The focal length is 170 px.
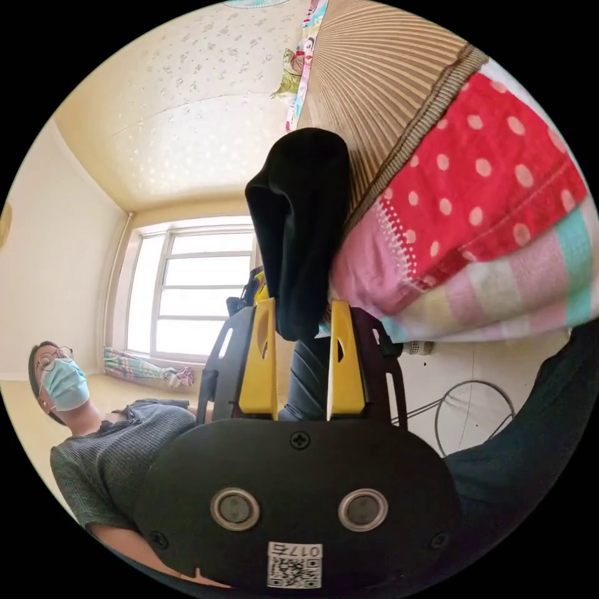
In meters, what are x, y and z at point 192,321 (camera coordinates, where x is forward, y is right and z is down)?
(1.943, -1.329, 0.204)

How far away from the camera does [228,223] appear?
2.139 metres

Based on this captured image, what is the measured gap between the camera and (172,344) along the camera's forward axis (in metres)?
1.861

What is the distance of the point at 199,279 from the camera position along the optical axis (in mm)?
2052

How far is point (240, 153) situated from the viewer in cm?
136.4

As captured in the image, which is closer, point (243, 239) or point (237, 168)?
point (237, 168)

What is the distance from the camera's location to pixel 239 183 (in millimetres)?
1800

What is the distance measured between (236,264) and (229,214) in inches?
26.92

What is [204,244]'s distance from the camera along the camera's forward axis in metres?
2.159

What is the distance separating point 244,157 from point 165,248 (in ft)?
5.503

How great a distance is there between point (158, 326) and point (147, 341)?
306 millimetres

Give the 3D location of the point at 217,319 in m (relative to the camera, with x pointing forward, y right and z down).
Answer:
(1.960, -0.977, 0.166)

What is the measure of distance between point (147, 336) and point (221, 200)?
213.1 centimetres

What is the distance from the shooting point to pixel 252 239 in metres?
2.222

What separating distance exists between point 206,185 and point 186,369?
2.245 metres

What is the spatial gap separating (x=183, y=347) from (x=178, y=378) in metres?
0.482

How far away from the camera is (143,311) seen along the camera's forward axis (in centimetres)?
189.8

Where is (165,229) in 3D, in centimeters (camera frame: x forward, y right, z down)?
(204.2, -203.2, -115.1)

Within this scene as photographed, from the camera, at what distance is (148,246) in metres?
2.066
